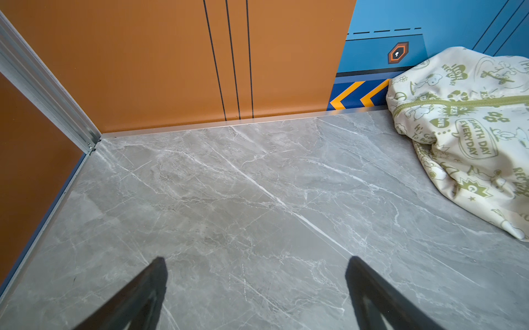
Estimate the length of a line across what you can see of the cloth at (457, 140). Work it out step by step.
Real span: about 30.8 cm
Edges: (457, 47), (457, 204)
Span in the image = 204 - 47 = 157 px
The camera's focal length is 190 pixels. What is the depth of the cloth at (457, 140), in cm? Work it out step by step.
Depth = focal length * real span / span in the image = 190 * 30.8 / 157 = 37.3 cm
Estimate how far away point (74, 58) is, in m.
0.352
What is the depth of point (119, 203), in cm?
32.8
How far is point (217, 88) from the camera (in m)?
0.429
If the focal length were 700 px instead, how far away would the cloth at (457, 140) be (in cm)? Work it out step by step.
Depth = focal length * real span / span in the image = 700 * 30.8 / 157 = 137.3 cm
